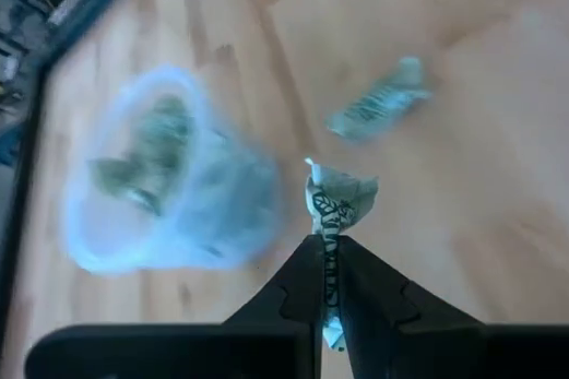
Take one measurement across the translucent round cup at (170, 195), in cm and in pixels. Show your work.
Physical span: about 10.1 cm
Edge pixels: (165, 67), (173, 266)
Span in the image = sqrt((173 - 165)^2 + (266 - 67)^2) = 199 px
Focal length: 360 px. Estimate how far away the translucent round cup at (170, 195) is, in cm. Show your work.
Distance = focal length * physical span / span in the image = 360 * 10.1 / 199 = 18.3 cm
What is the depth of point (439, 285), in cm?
15.5
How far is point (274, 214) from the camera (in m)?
0.21
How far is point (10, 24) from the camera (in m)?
3.56
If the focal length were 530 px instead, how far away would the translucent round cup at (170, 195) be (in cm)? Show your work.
Distance = focal length * physical span / span in the image = 530 * 10.1 / 199 = 26.9 cm
